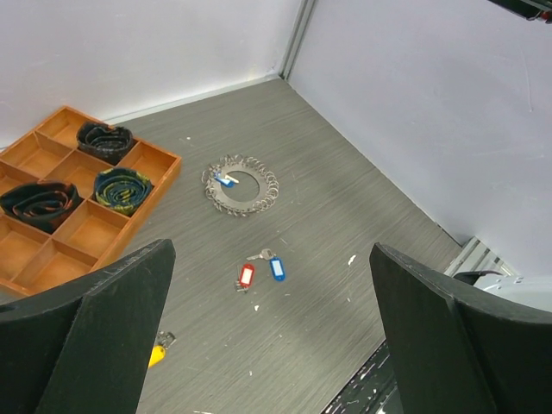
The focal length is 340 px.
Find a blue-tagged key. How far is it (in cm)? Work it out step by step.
Position in the image: (277, 266)
Opposite edges: (274, 257), (280, 281)
Size in the image = √((280 − 274)² + (281 − 257)²) = 25 px
Physical size ≈ 4.8 cm
Depth = focal length × physical size ÷ size in the image = 340 × 4.8 ÷ 25 = 65.3 cm
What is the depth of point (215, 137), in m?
0.811
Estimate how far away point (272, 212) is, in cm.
72.9
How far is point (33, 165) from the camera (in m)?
0.629
